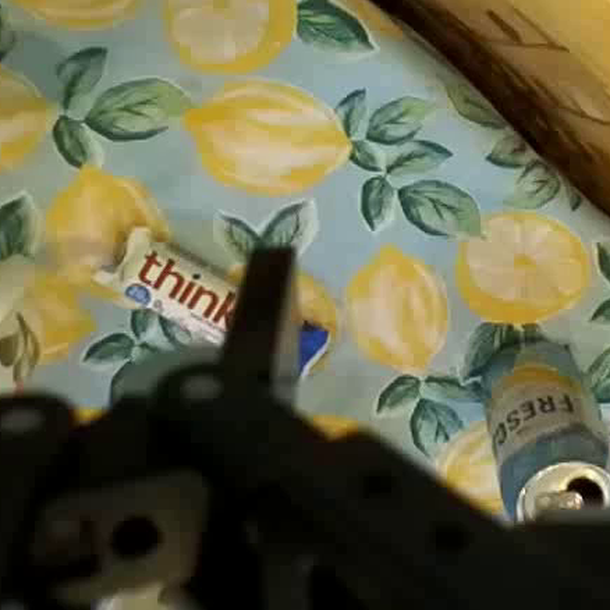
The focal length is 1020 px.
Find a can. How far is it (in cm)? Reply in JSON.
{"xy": [543, 417], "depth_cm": 54.2}
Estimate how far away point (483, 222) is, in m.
0.601
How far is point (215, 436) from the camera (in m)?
0.107
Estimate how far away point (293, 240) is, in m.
0.600
